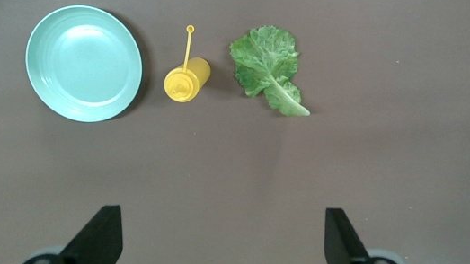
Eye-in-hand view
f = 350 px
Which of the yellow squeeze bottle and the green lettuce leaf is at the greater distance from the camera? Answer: the green lettuce leaf
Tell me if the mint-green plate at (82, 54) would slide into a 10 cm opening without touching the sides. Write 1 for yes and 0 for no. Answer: 0
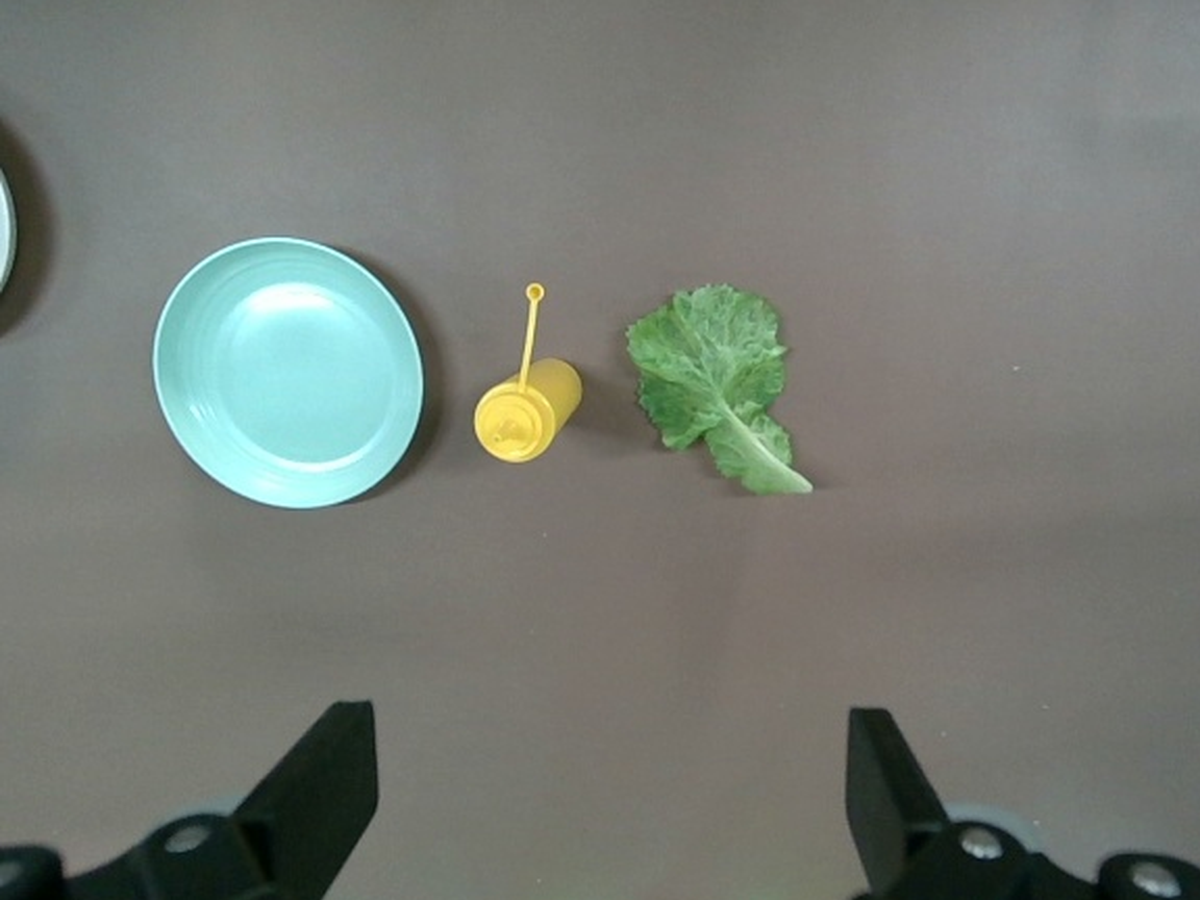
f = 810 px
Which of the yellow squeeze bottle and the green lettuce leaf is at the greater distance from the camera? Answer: the green lettuce leaf
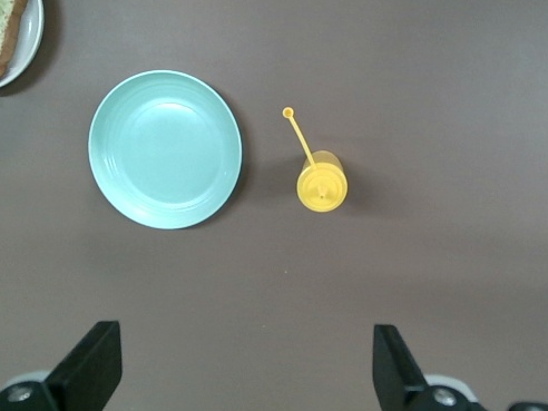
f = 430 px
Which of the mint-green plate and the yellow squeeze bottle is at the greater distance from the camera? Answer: the mint-green plate
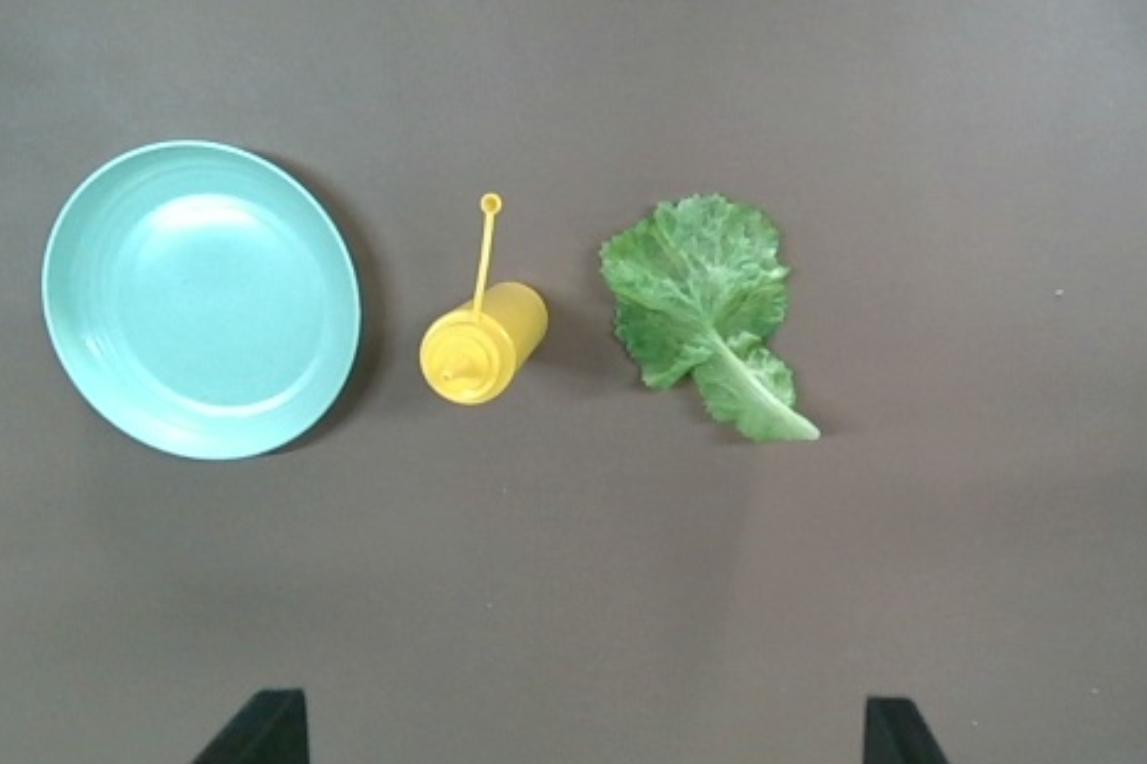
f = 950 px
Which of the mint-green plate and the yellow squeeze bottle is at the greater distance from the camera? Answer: the mint-green plate
